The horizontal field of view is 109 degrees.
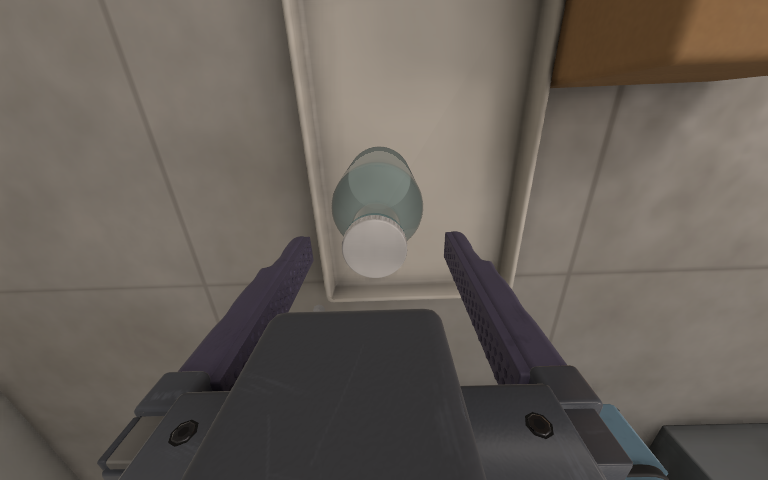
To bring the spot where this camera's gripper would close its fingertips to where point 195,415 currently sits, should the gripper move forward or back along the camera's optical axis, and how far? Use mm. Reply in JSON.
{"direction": "back", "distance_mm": 113}

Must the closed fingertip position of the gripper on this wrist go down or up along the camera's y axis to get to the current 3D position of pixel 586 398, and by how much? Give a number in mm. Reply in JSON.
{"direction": "down", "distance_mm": 33}

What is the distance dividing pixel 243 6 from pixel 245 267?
13.43 inches

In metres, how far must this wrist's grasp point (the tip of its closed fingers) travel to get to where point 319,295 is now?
0.328

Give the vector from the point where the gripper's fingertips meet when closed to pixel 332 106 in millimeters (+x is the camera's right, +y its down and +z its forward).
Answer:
(-60, -169, 171)

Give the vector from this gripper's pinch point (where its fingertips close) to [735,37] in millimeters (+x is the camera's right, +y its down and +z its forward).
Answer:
(221, -129, 0)

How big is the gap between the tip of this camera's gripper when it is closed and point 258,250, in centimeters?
32.6

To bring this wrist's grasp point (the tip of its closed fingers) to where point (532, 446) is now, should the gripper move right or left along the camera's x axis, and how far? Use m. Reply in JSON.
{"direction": "right", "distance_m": 0.030}

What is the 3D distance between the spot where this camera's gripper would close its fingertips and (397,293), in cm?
26.5

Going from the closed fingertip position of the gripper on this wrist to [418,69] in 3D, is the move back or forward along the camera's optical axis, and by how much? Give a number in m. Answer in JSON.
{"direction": "forward", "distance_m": 0.155}

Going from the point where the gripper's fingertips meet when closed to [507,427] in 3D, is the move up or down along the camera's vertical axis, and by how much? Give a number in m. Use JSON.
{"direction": "down", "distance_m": 0.031}

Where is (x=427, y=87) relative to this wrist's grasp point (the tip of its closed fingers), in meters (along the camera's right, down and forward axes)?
(0.056, -0.188, 0.162)

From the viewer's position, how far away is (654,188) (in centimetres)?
39.0

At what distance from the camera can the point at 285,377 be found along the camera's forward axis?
37 millimetres

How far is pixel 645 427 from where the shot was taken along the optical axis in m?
0.613

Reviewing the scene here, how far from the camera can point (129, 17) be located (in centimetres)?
30.9

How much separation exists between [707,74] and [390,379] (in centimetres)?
39.4

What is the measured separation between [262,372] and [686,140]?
1.807 feet

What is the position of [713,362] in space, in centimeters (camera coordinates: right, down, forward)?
(63.8, 23.7, 53.1)

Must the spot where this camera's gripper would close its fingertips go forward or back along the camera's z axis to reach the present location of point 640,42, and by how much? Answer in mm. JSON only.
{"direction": "forward", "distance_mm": 25}
